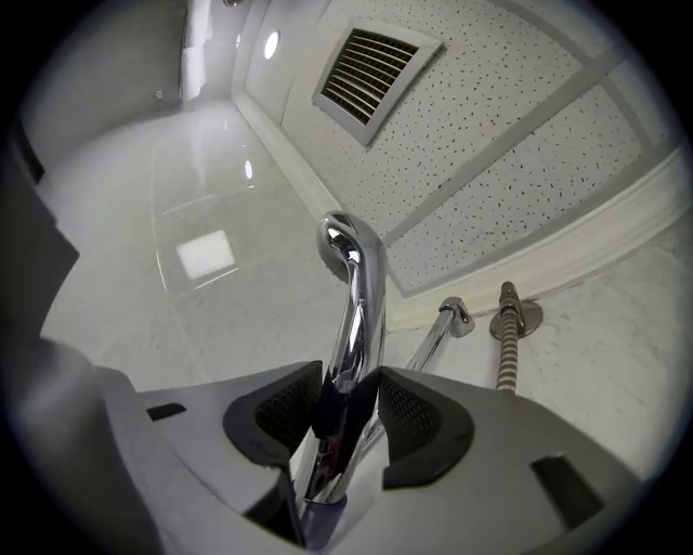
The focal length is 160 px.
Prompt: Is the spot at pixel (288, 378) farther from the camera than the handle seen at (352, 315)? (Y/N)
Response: N

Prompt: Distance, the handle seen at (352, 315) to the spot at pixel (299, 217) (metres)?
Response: 0.408 metres

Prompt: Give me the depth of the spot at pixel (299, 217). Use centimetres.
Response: 42.9 centimetres

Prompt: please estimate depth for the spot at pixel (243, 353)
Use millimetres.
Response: 266 millimetres

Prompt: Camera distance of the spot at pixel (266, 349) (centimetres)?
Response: 29.0 centimetres

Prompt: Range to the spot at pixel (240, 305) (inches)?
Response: 11.6 inches

